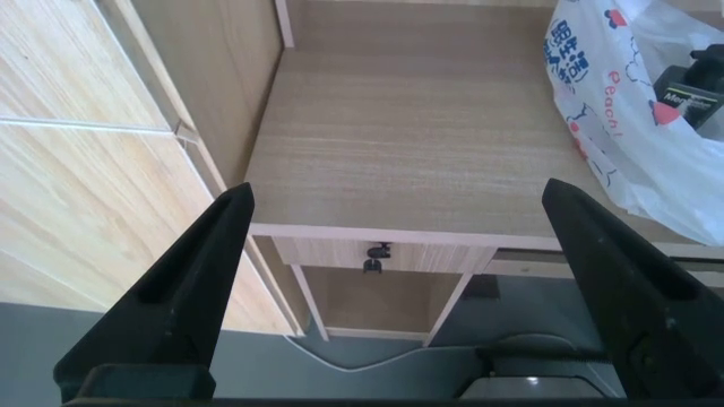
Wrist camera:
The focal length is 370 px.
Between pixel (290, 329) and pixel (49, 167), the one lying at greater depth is pixel (290, 329).
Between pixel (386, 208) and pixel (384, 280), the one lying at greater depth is pixel (384, 280).
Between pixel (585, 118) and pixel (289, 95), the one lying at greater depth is pixel (289, 95).
